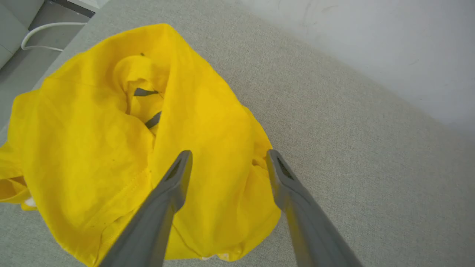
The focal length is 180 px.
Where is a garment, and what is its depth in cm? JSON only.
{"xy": [81, 135], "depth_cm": 14.4}
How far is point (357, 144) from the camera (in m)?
0.267
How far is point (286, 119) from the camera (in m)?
0.253
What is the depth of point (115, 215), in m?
0.155
